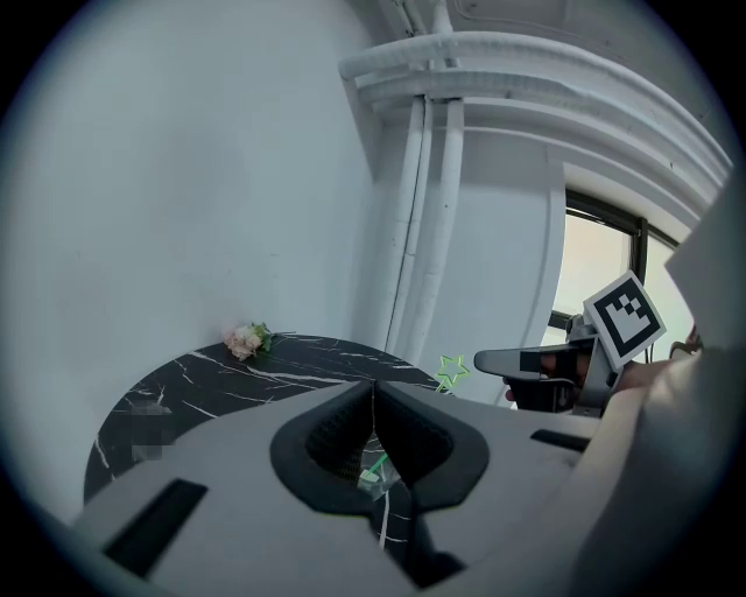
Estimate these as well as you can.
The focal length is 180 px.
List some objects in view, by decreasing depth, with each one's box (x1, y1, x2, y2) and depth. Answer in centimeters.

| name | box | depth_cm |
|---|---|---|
| white pipe | [376, 97, 424, 347] | 85.9 |
| white pipe | [403, 99, 464, 365] | 68.9 |

